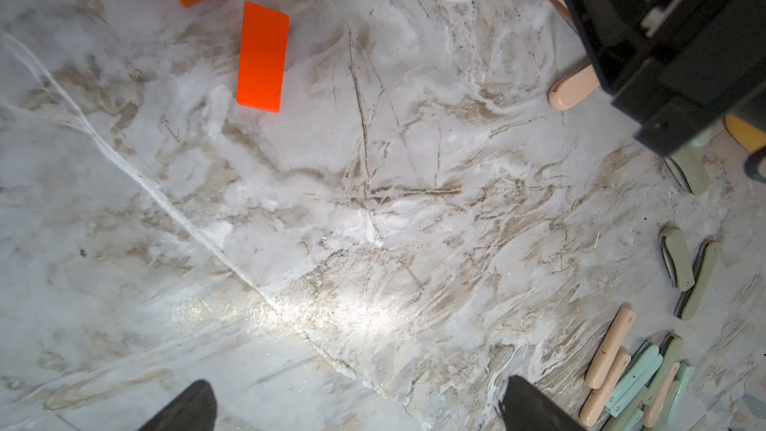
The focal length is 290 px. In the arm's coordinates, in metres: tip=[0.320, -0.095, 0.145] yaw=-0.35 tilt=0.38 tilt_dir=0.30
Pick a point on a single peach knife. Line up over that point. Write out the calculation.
Single peach knife: at (572, 91)
Where the gripper would land: (304, 255)
Error right in the picture ~ 0.217 m
Error up in the picture ~ 0.114 m
Picture right, in the arm's axes = (cos(yaw), sin(yaw)) = (cos(-0.35), sin(-0.35)) = (0.939, -0.343)
Picture up, in the arm's axes = (-sin(yaw), cos(yaw)) = (0.343, 0.939)
Move = error right * picture right + error up * picture up = 0.217 * (0.939, -0.343) + 0.114 * (0.343, 0.939) = (0.243, 0.033) m
Target = tip + move = (0.320, -0.095) + (0.243, 0.033) = (0.563, -0.062) m
Distance to move = sqrt(0.243**2 + 0.033**2) = 0.245 m
Lined up to begin with (within 0.02 m)? 0.245 >= 0.02, so no
